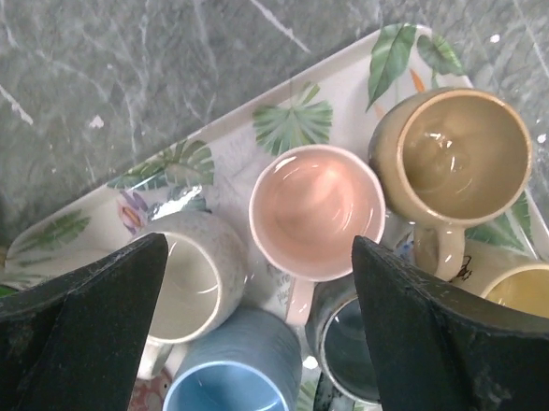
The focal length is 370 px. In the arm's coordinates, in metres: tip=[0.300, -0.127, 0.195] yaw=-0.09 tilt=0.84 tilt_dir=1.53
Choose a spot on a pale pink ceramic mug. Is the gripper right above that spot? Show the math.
Pale pink ceramic mug: pixel (317, 198)
Going straight down, the gripper lands at: (289, 214)
Error right in the image ≈ 0.024 m
Error up in the image ≈ 0.013 m
Image right, in the arm's axes = (cos(yaw), sin(yaw)) = (cos(-0.09), sin(-0.09)) = (0.996, -0.090)
Image up, in the arm's axes = (-sin(yaw), cos(yaw)) = (0.090, 0.996)
Move = error right × image right + error up × image up = 0.024 × (0.996, -0.090) + 0.013 × (0.090, 0.996) = (0.025, 0.011) m
New position = tip + move = (0.300, -0.127) + (0.025, 0.011) = (0.325, -0.116) m
Length of the move = √(0.025² + 0.011²) = 0.027 m
Lined up (within 0.02 m)? 0.027 ≥ 0.02, so no
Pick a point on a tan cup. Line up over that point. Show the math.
Tan cup: pixel (451, 149)
Going straight down, the gripper lands at: (289, 214)
Error right in the image ≈ 0.134 m
Error up in the image ≈ 0.054 m
Image right, in the arm's axes = (cos(yaw), sin(yaw)) = (cos(-0.09), sin(-0.09)) = (0.996, -0.090)
Image up, in the arm's axes = (-sin(yaw), cos(yaw)) = (0.090, 0.996)
Move = error right × image right + error up × image up = 0.134 × (0.996, -0.090) + 0.054 × (0.090, 0.996) = (0.138, 0.042) m
New position = tip + move = (0.300, -0.127) + (0.138, 0.042) = (0.438, -0.085) m
Length of the move = √(0.138² + 0.042²) = 0.144 m
Lined up before moving (within 0.02 m)? 0.144 ≥ 0.02, so no
